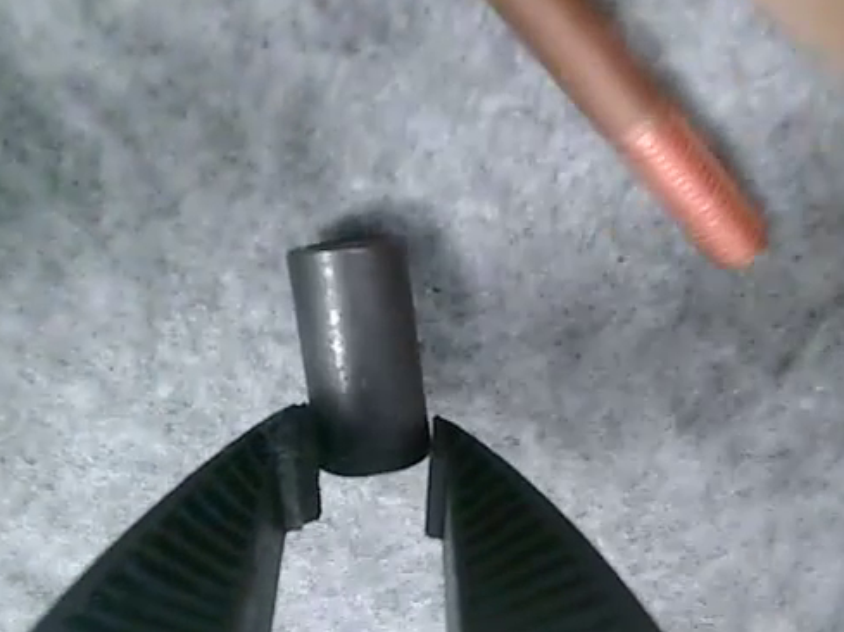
**Question:** Grasp planning: width of the dark sleeve?
**Answer:** 17 mm

**Question:** Could you estimate how far the dark sleeve is from the camera?
**Answer:** 109 mm

**Question:** How long is the dark sleeve please?
**Answer:** 34 mm

